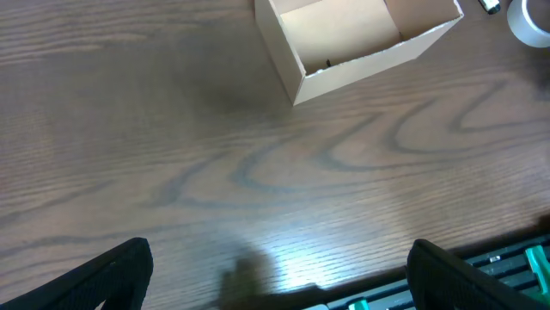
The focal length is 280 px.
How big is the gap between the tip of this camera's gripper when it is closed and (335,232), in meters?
0.278

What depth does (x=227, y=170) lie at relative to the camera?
1.173ft

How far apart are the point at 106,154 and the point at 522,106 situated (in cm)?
57.0

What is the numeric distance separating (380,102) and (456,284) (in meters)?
0.341

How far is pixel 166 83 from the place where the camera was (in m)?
0.368

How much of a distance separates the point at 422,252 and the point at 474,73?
1.363 feet

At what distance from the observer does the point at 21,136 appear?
0.349 metres

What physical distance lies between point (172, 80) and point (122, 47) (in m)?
0.082

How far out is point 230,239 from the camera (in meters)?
0.347

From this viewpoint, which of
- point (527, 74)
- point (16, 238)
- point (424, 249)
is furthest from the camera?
point (527, 74)

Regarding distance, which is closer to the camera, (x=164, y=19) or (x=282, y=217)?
(x=282, y=217)

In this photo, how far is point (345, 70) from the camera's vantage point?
30.7 cm

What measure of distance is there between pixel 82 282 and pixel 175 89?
33.7 cm

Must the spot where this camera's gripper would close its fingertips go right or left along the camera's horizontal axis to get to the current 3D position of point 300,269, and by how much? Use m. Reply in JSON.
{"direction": "right", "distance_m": 0.030}

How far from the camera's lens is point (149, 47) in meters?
0.373

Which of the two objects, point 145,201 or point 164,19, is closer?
point 145,201

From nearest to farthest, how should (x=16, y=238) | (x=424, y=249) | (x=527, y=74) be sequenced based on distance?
1. (x=424, y=249)
2. (x=16, y=238)
3. (x=527, y=74)

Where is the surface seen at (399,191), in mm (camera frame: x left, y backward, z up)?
(-160, -366, -47)

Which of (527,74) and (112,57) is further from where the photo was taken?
(527,74)

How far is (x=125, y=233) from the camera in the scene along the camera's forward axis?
0.341 m

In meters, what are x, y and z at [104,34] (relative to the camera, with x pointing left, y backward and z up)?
(0.233, -0.372, 0.162)

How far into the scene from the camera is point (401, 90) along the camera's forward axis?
15.15 inches

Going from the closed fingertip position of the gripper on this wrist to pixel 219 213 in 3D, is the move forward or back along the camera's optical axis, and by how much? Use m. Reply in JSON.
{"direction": "forward", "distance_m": 0.255}

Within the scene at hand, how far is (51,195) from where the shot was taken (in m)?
0.342

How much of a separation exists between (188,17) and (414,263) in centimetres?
40.3

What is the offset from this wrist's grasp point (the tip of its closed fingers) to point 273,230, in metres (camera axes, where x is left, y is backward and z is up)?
(0.004, -0.256, -0.060)

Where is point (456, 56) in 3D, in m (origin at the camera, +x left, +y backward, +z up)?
(-0.257, -0.396, 0.142)
